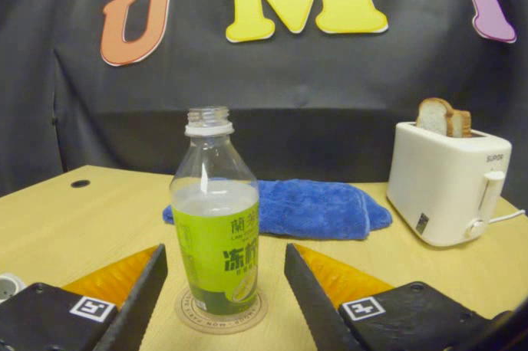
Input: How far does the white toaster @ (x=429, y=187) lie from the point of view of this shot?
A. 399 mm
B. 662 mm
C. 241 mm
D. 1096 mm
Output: C. 241 mm
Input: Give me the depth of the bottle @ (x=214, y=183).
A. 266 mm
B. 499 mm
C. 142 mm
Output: C. 142 mm
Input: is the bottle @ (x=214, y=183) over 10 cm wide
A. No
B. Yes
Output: A. No
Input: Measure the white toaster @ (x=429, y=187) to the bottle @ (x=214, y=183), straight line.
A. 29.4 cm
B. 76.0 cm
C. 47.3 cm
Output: A. 29.4 cm
